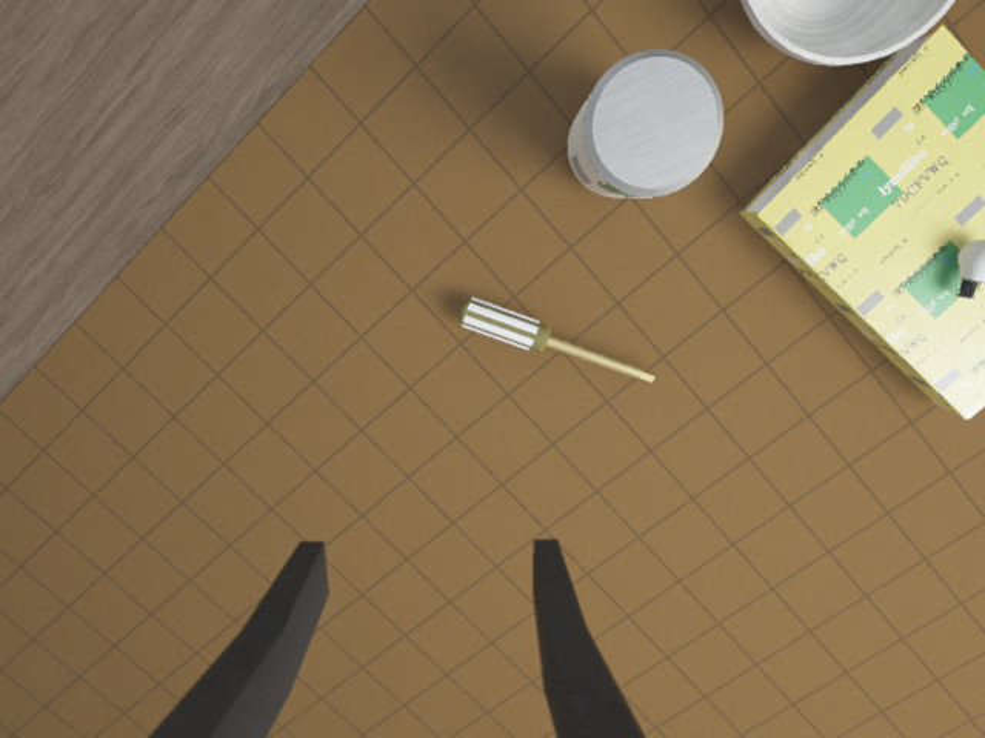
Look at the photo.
What translation of the gripper, in its own frame, lands the fingertips on the book at pixel <896, 216>?
Answer: right by 26.4 cm / up by 6.3 cm / forward by 27.0 cm
What translation of the gripper, in its own frame, lands the fingertips on the can at pixel <647, 126>?
Answer: right by 8.8 cm / up by 10.7 cm / forward by 19.3 cm
What translation of the gripper, in its own frame, lands the fingertips on the bulb at pixel <971, 269>?
Answer: right by 30.3 cm / up by 3.2 cm / forward by 25.1 cm
What translation of the gripper, in its own frame, lands the fingertips on the surface at <594, 0>?
Answer: right by 8.0 cm / up by 19.2 cm / forward by 31.7 cm
Is the robot's tool lined up with the screwdriver at pixel <534, 335>, allowing 2 cm of error?
Answer: no
Sideways, where's the surface at <687, 546> compared to the fingertips?
Answer: right by 17.0 cm
how far forward along the tool axis is the screwdriver at pixel <534, 335> relative to the finger tips
Answer: about 29.6 cm
